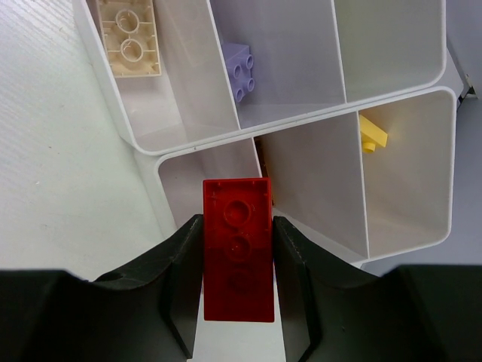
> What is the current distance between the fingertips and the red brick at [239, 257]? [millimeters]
about 23 mm
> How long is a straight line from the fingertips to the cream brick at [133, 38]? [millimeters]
about 126 mm
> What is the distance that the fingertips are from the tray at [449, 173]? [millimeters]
about 122 mm
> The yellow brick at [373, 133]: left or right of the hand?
right
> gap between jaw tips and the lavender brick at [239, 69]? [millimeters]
about 97 mm
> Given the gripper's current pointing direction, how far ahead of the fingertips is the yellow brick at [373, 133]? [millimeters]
about 59 mm
